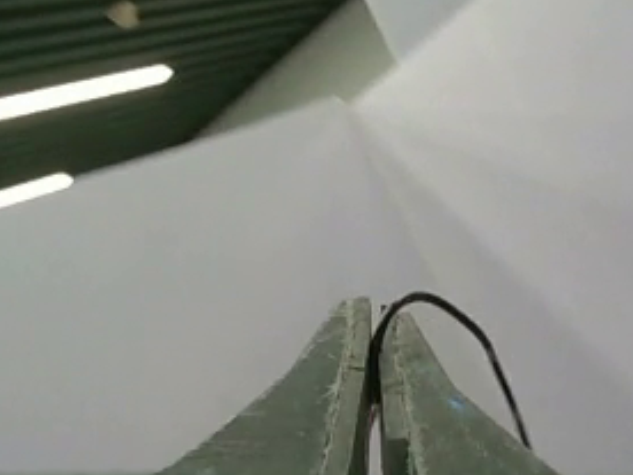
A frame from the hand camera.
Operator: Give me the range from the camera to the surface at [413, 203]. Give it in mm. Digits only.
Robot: 1031
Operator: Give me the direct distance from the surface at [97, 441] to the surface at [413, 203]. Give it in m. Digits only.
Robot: 0.443
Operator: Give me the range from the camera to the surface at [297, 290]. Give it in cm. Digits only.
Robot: 94.2
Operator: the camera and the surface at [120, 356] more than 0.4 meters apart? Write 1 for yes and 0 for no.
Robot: 1
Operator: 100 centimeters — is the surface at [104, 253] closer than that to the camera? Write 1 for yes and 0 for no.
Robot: 1
